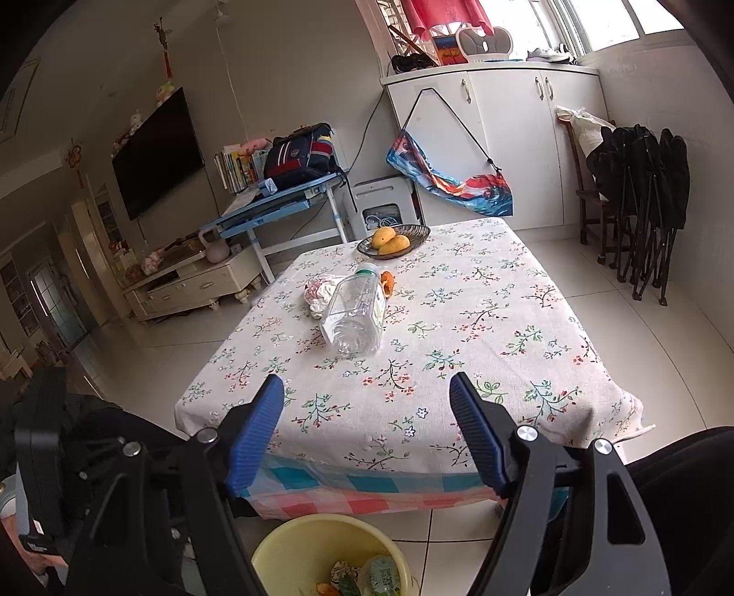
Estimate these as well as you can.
Question: What's the depth to the plastic bottle at x=355, y=314? No need to be exact. Tell me briefly.
Answer: Somewhere near 289 millimetres.

Question: The surface at x=330, y=114: less than 700 millimetres from camera? Yes or no?
Answer: No.

Question: Identify whichever of the surface at x=164, y=326 and the tabletop at x=482, y=321 lies farther from the camera. Tell me briefly.
Answer: The surface at x=164, y=326 lies farther out.

Question: distance from camera to the surface at x=326, y=519? No need to be exact. Tell me briefly.
Answer: The depth is 295 millimetres.

